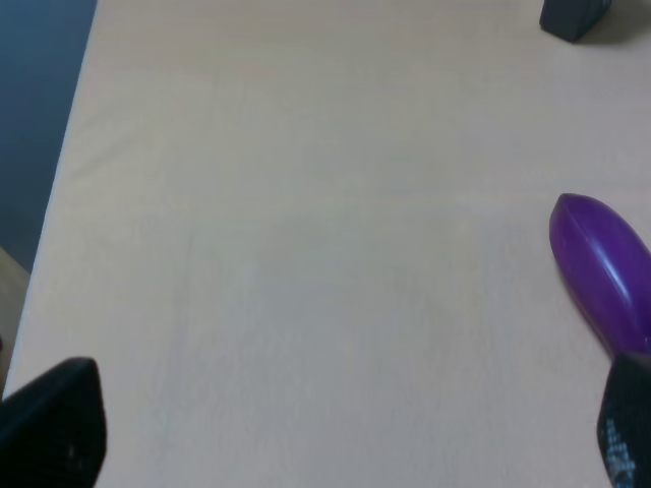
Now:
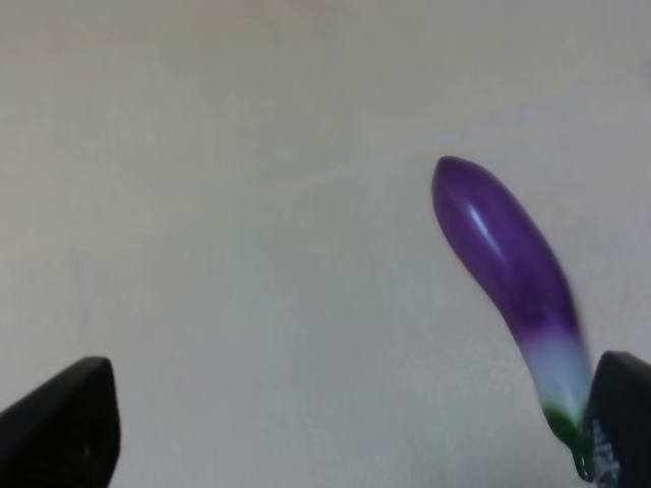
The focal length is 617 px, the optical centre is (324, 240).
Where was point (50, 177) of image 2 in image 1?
[191, 160]
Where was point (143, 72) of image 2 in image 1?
[293, 95]
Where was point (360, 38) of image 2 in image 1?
[495, 98]
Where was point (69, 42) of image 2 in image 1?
[237, 64]
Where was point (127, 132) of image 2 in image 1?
[267, 137]
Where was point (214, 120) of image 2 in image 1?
[346, 140]
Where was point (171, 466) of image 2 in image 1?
[231, 435]
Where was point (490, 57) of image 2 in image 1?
[621, 131]
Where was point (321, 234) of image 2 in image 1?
[429, 250]
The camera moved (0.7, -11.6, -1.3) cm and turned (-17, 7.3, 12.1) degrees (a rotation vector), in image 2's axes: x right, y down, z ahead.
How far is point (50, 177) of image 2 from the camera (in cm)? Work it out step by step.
Match in image 1: (191, 160)
Lens distortion: small
With the camera's turn undone = (191, 160) rotated by (17, -7.3, -12.1) degrees = (54, -2)
Parallax in y = -2 − 177 = -179 px
Pixels from centre = -2 − 240 = -242 px
Depth = (focal length × move down − pixels from centre × move ahead) / parallax = (617 × (-11.6) − (-242) × (-1.3)) / (-179) = (-7157.2 − 314.6) / (-179) = -7471.8 / (-179) = 41.7 cm
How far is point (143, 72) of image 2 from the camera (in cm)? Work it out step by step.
Match in image 1: (293, 95)
Lens distortion: small
With the camera's turn undone = (293, 95) rotated by (17, -7.3, -12.1) degrees = (149, -103)
Parallax in y = -103 − 72 = -175 px
Pixels from centre = -103 − 240 = -343 px
Depth = (focal length × move down − pixels from centre × move ahead) / parallax = (617 × (-11.6) − (-343) × (-1.3)) / (-175) = (-7157.2 − 445.9) / (-175) = -7603.1 / (-175) = 43.4 cm
